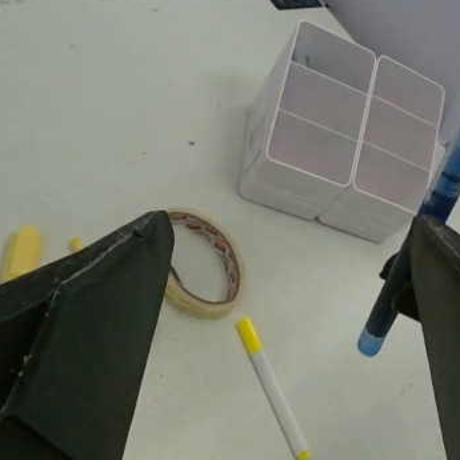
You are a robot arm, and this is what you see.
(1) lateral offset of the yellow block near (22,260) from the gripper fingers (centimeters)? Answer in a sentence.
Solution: Lining my fingers up with the yellow block near (22,260) takes a sideways move of 20.6 centimeters left.
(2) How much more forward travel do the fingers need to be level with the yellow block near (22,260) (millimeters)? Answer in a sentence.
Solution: The approach-axis offset between the TCP and the yellow block near (22,260) is 105 millimeters.
